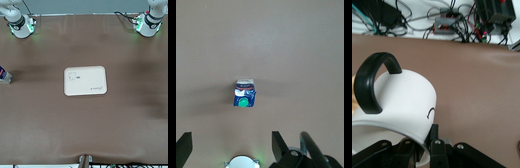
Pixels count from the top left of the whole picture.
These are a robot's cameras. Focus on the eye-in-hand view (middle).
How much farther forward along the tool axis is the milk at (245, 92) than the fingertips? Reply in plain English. Along the tool axis, the milk at (245, 92) sits beyond the tool tip by 294 mm.
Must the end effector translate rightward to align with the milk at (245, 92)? Yep
